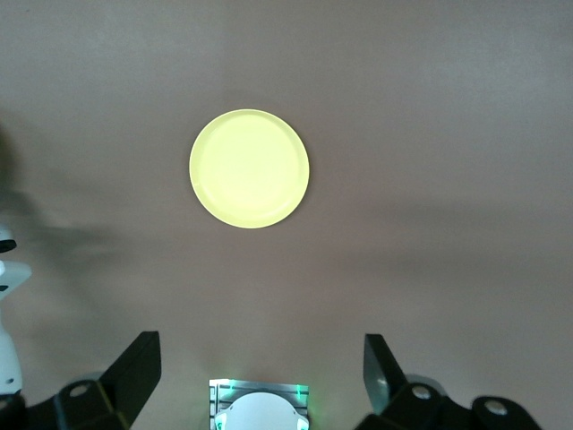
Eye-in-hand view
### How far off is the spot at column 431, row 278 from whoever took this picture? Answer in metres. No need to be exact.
0.60 metres.

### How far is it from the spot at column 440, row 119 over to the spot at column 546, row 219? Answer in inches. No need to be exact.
10 inches.

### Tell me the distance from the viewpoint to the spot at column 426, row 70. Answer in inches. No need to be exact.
20 inches.

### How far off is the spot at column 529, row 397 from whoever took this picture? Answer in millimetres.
673 millimetres.

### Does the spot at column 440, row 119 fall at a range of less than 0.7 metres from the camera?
Yes.

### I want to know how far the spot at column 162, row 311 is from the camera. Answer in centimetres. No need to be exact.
63 centimetres.

